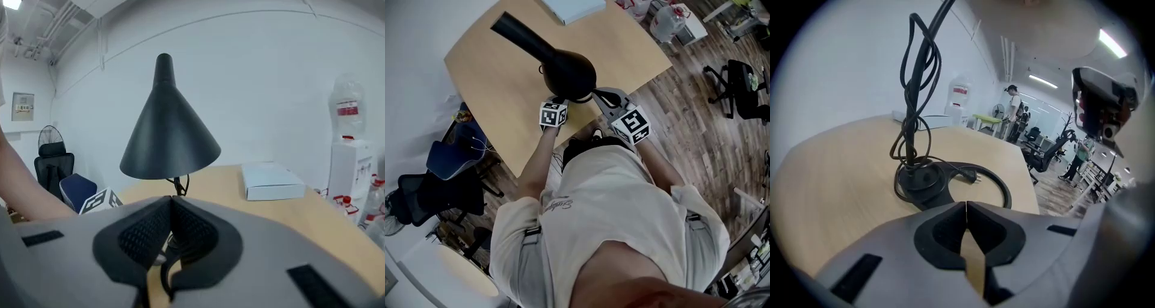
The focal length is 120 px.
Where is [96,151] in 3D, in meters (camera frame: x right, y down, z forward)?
(-1.302, 0.000, 1.381)

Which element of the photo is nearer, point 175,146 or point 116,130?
point 175,146

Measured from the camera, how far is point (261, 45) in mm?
762

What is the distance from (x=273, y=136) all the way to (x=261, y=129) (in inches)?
4.65

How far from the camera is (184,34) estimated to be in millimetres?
862

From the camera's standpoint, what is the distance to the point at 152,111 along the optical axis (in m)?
0.14

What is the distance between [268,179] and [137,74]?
1.42 meters

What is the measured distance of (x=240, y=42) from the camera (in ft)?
2.61

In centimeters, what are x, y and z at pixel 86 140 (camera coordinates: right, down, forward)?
(-156.3, -15.1, 140.8)

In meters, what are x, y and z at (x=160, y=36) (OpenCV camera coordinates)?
(-0.293, -1.222, 0.905)

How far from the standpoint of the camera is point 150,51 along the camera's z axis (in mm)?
963

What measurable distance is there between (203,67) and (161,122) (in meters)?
1.07

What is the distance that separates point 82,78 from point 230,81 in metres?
2.12

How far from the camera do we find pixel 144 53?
0.98m

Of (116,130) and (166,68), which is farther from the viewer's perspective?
(116,130)

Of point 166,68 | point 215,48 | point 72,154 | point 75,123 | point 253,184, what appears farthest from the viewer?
point 75,123

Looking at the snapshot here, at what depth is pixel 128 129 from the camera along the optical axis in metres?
1.19

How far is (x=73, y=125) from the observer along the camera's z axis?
1.44 m

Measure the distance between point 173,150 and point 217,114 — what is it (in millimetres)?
938

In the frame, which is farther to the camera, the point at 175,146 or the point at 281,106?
the point at 281,106

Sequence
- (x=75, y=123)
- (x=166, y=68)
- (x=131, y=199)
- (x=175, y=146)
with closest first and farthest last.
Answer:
(x=175, y=146) < (x=166, y=68) < (x=131, y=199) < (x=75, y=123)

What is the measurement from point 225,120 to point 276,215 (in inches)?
30.20

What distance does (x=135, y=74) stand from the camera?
1049 mm
